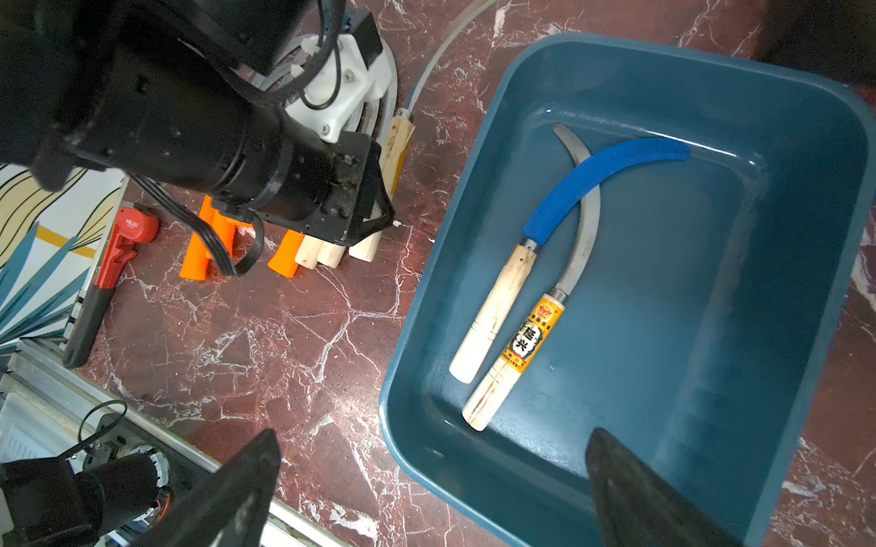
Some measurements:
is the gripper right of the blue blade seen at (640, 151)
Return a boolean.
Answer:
false
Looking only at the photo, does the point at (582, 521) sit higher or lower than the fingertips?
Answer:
lower
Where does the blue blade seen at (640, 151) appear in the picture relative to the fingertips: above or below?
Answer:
above
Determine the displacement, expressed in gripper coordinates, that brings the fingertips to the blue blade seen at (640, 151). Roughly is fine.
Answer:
right: 19 centimeters / up: 5 centimeters / forward: 24 centimeters
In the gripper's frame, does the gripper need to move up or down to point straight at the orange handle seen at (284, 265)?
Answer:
down
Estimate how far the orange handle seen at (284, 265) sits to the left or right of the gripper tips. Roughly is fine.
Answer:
left: 17 centimeters
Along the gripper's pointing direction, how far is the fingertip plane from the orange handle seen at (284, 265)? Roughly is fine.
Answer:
25 centimeters
